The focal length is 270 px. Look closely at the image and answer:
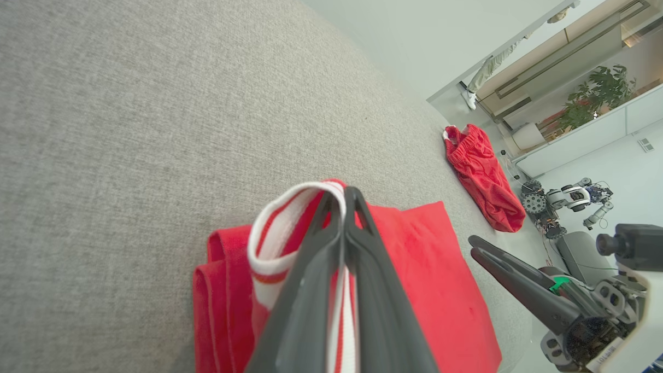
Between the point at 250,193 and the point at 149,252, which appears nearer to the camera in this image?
the point at 149,252

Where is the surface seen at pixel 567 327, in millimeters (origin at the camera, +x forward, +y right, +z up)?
(178, 165, -99)

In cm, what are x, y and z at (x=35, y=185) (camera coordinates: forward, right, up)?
(8.8, -10.5, 0.0)

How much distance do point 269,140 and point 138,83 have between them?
0.071 m

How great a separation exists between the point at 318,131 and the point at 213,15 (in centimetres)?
10.8

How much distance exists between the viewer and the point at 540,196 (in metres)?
2.262

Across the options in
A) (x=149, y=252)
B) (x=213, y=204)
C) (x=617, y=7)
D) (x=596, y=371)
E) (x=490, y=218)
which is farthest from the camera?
(x=617, y=7)

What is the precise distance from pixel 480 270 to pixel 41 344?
368mm

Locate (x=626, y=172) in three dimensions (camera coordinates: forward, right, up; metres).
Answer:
(2.249, 2.657, 0.128)

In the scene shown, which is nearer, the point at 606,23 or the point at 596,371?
the point at 596,371

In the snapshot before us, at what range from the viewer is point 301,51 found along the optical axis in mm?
240

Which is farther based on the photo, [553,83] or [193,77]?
[553,83]

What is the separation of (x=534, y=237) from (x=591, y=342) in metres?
2.510

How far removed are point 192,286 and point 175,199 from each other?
3.9cm

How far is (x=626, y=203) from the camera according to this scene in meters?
2.173

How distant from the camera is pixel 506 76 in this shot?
2796mm

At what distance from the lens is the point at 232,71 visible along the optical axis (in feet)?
0.548

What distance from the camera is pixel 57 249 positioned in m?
0.088

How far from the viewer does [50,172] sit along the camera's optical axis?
0.092m

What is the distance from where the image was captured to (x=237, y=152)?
147 mm

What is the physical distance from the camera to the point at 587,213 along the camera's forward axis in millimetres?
2338

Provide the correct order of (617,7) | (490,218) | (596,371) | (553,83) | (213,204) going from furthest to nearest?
(553,83) → (617,7) → (490,218) → (596,371) → (213,204)

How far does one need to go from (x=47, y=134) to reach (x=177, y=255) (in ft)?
0.220
